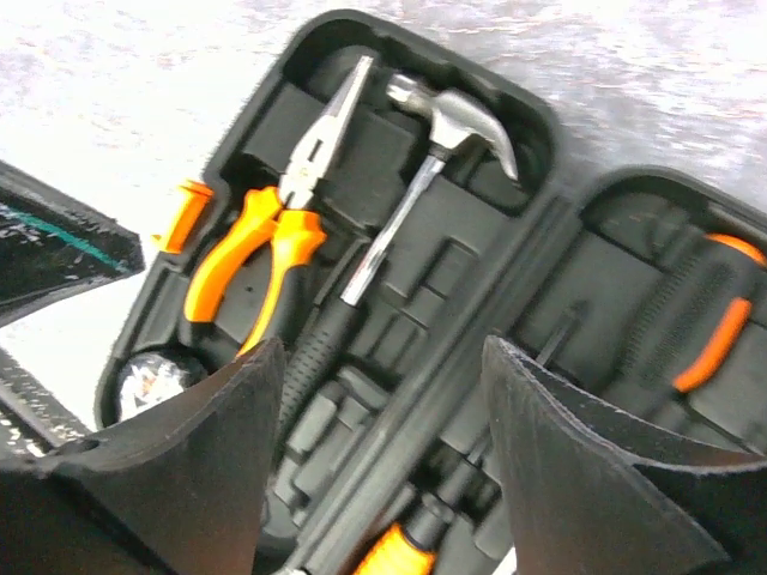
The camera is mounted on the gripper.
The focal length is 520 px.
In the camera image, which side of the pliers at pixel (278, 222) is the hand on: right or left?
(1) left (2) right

2

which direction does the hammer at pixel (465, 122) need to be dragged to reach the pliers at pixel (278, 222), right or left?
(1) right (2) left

2

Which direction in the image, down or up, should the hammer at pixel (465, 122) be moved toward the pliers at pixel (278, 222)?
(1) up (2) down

2

